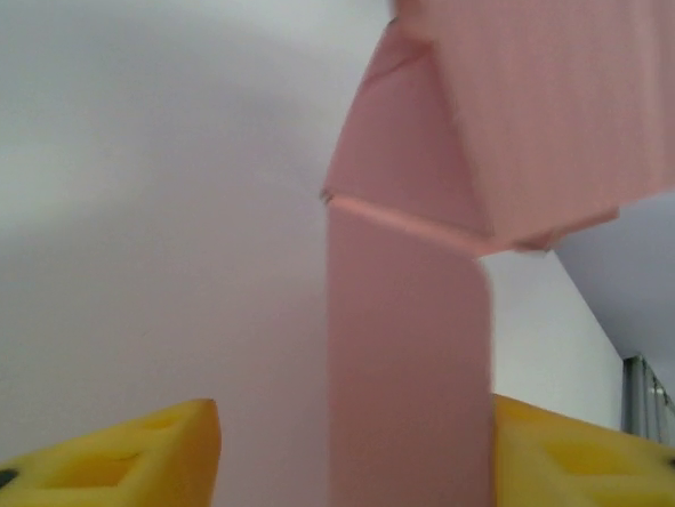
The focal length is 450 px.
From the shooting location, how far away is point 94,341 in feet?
0.505

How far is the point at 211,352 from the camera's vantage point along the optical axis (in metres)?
0.185

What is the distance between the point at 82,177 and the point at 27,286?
54 mm

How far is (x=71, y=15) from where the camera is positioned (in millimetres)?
216

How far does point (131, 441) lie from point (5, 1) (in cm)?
21.8

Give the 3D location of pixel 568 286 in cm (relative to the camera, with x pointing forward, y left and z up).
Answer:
(61.8, -31.5, -4.4)

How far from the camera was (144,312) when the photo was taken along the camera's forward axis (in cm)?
17.2

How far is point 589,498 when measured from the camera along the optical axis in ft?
0.186

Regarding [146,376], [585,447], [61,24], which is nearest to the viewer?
[585,447]

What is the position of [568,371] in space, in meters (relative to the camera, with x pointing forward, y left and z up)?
(0.464, -0.237, -0.122)

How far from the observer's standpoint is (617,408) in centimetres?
52.3

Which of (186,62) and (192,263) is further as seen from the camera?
(186,62)

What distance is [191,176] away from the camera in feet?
0.730

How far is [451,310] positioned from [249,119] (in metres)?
0.229

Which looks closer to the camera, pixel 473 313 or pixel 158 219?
pixel 473 313

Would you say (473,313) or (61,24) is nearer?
(473,313)

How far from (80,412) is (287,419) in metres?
0.084

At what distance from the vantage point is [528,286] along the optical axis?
0.502m

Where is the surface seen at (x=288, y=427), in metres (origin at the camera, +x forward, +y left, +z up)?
(0.194, 0.021, -0.076)

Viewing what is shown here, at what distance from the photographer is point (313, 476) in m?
0.191

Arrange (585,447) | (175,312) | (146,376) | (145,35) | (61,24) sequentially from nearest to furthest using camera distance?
1. (585,447)
2. (146,376)
3. (175,312)
4. (61,24)
5. (145,35)

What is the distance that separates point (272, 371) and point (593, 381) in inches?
17.51

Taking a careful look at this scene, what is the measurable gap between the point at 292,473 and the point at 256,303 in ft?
0.251
